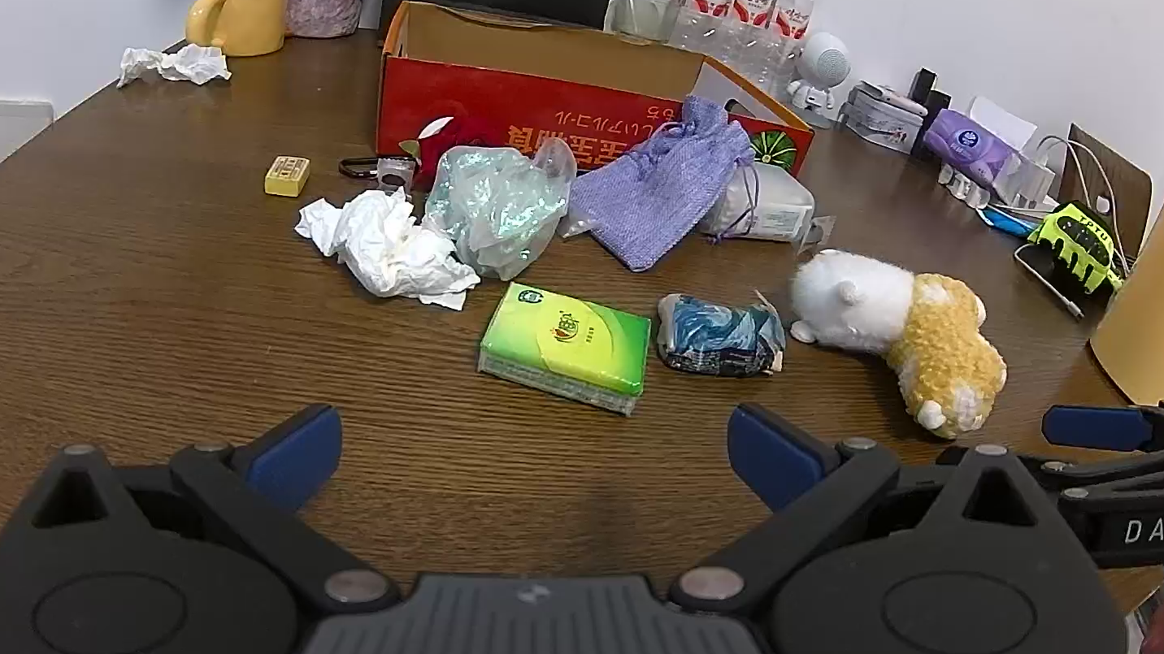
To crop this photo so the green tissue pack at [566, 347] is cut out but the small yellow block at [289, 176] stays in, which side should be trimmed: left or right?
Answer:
Right.
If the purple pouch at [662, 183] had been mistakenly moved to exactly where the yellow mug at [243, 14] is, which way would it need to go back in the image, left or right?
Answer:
Right.
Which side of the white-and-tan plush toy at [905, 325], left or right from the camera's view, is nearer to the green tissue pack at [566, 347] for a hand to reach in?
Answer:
Left.
